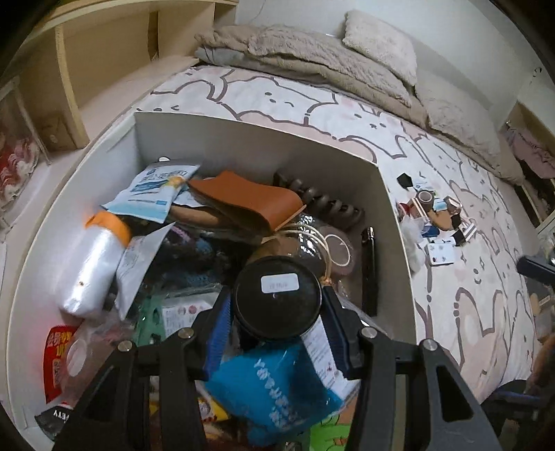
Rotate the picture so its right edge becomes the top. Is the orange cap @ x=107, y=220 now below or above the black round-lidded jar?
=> below
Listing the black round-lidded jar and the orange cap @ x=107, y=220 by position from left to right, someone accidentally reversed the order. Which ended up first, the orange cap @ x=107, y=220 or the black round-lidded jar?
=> the black round-lidded jar
